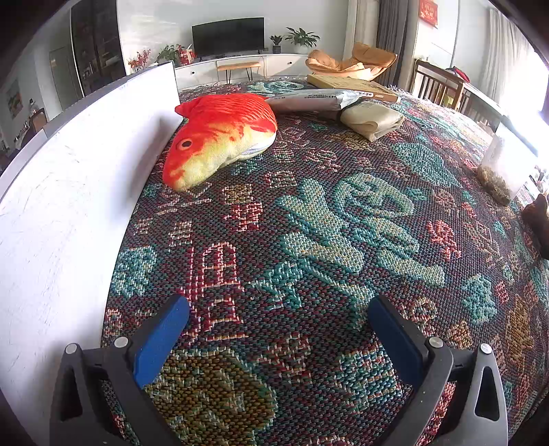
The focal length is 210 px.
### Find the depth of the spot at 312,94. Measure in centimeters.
21.9 cm

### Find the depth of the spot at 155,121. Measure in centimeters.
17.9 cm

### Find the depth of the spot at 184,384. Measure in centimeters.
8.2 cm

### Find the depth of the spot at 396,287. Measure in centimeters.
11.6 cm

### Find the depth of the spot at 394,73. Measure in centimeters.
164.0 cm

